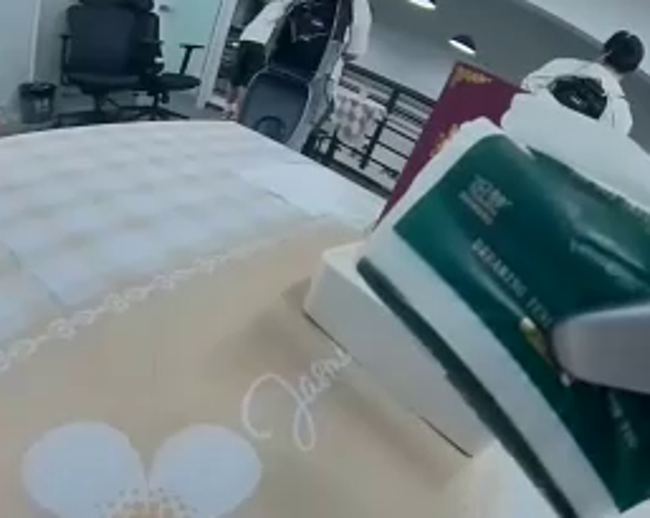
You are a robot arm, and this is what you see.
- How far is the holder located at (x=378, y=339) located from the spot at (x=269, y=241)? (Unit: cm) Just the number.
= 20.4
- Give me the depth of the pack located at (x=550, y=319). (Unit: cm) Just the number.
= 13.7
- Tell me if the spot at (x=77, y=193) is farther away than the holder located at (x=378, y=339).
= Yep
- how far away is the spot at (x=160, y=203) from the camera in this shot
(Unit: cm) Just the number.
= 44.6
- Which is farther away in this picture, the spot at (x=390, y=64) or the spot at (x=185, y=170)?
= spot at (x=390, y=64)
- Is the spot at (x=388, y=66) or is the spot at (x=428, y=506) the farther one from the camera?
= spot at (x=388, y=66)
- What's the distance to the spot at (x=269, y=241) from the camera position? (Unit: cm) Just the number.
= 46.1
